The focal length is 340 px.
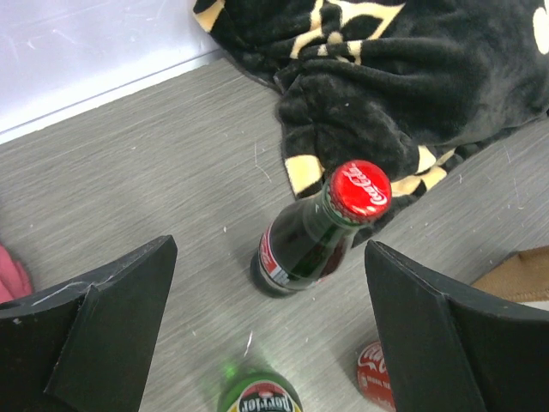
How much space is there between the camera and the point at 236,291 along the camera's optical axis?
14.03 inches

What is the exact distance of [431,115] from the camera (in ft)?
1.174

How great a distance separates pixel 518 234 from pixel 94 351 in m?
0.499

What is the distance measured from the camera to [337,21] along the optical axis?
0.371 m

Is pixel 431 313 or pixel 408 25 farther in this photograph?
pixel 408 25

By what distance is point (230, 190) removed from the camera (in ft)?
1.289

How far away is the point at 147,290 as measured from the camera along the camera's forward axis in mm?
117

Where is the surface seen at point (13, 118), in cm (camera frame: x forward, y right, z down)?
(36.9, -29.0, -9.9)

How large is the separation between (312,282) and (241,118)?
0.265 metres

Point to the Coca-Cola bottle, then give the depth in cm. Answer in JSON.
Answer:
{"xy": [316, 232], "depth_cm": 17.8}

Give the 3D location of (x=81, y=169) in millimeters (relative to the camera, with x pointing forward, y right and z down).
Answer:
(375, -217, -43)

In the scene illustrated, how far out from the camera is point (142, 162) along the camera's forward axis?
388 millimetres

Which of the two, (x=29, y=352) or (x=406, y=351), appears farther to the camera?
(x=406, y=351)

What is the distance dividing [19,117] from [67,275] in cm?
18.9

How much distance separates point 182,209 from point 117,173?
0.277ft

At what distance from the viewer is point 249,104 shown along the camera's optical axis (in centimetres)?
43.5

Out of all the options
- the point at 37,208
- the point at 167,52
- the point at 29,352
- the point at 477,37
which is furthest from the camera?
the point at 167,52

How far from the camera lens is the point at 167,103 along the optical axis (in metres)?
0.418
